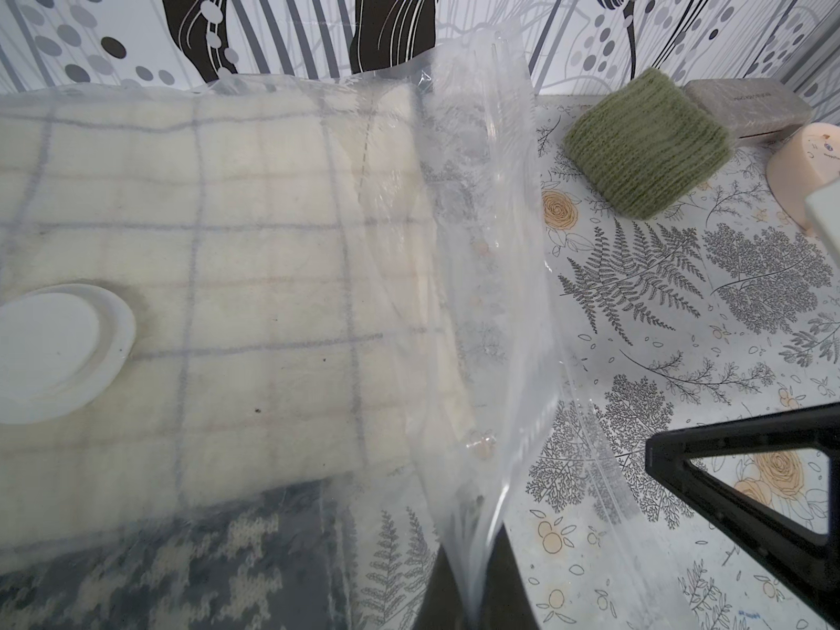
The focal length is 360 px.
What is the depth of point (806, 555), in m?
0.118
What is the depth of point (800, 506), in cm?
23.9
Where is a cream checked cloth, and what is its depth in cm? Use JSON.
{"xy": [244, 213], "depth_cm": 18.6}
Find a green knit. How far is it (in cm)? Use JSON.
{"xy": [647, 145], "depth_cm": 28.8}
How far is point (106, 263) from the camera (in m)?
0.160
